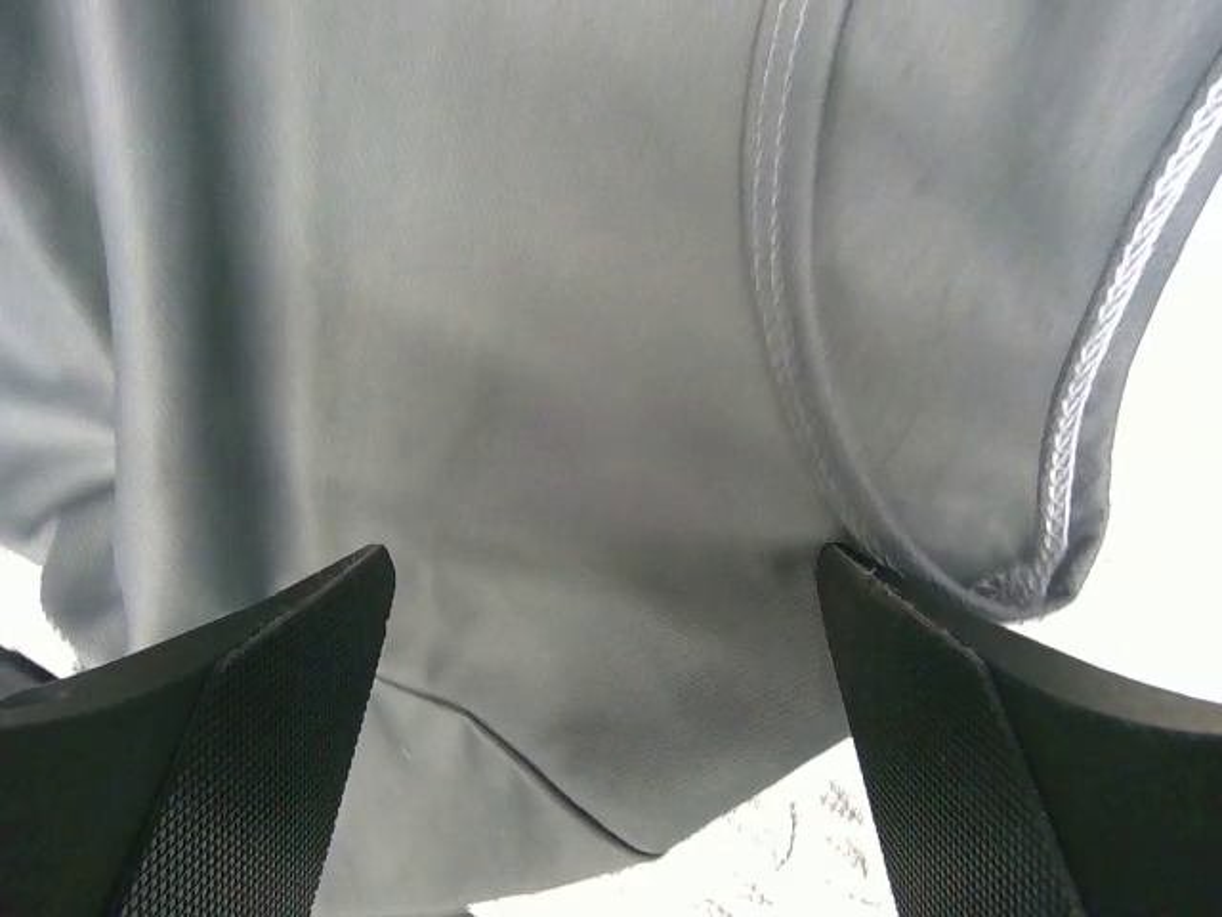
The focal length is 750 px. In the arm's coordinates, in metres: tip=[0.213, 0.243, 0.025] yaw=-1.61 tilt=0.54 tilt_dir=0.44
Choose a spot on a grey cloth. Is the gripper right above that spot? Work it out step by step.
Grey cloth: pixel (604, 306)
Spot straight below the gripper: (619, 537)
Error right in the picture ≈ -0.003 m
Error up in the picture ≈ 0.049 m
Picture right, in the arm's axes = (cos(yaw), sin(yaw)) = (cos(-1.61), sin(-1.61)) = (-0.039, -0.999)
Picture up, in the arm's axes = (-sin(yaw), cos(yaw)) = (0.999, -0.039)
Move = error right × picture right + error up × picture up = -0.003 × (-0.039, -0.999) + 0.049 × (0.999, -0.039) = (0.049, 0.001) m
Target = tip + move = (0.213, 0.243) + (0.049, 0.001) = (0.262, 0.244) m
Distance to move = √(0.049² + 0.001²) = 0.049 m
Lined up (within 0.02 m)? 0.049 ≥ 0.02, so no
